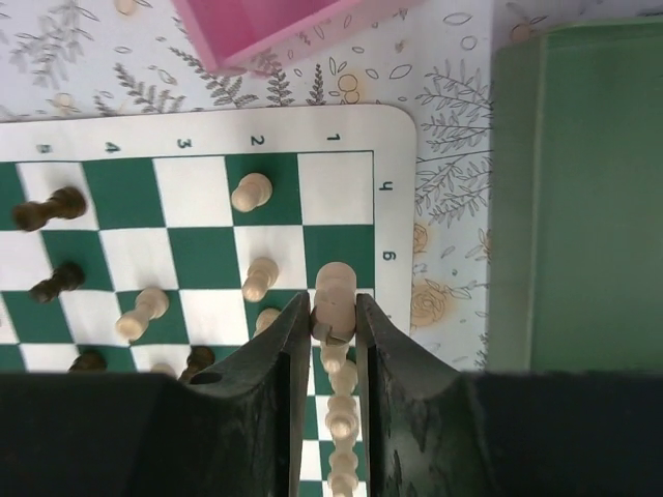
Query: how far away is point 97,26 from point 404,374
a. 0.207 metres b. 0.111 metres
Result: a.
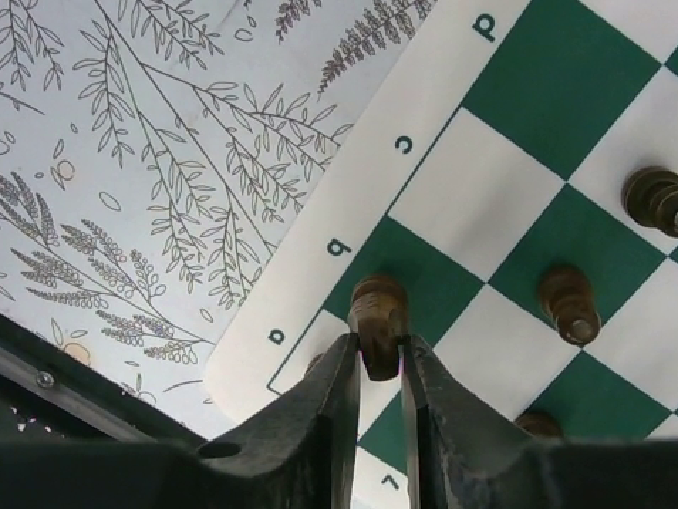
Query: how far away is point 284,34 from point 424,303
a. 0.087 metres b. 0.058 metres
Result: a.
